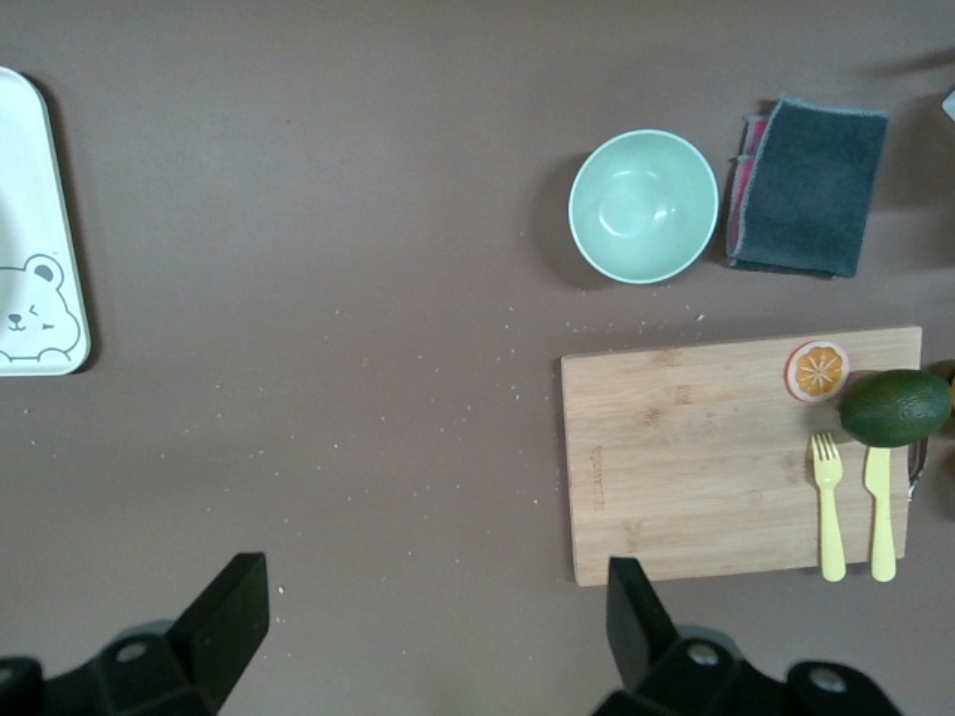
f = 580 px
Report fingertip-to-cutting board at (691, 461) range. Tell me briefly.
0.441 m from the fingertips.
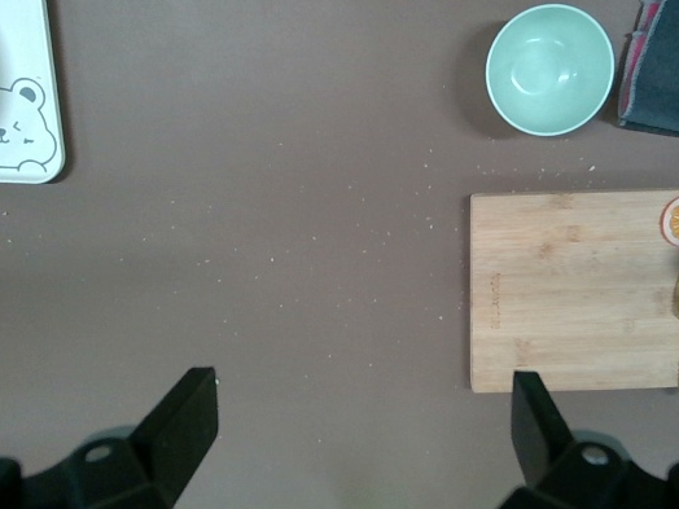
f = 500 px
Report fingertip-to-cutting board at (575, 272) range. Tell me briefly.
0.438 m from the fingertips.
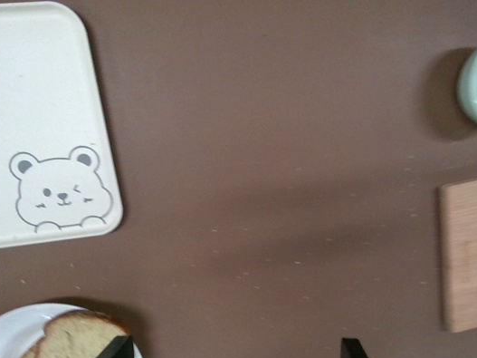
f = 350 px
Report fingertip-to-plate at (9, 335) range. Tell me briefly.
0.440 m from the fingertips.
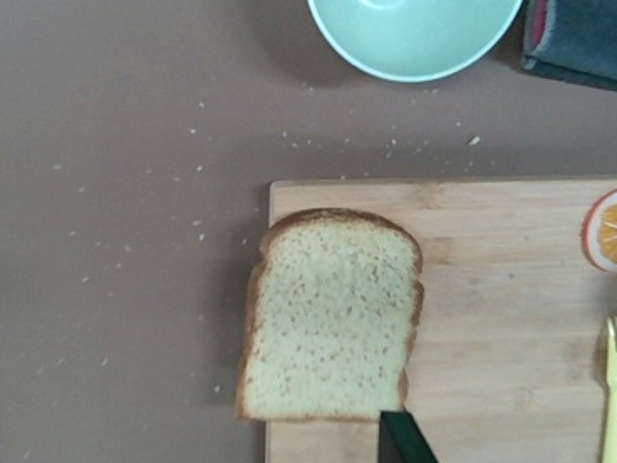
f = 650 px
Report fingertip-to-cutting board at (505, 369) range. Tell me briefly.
0.347 m from the fingertips.
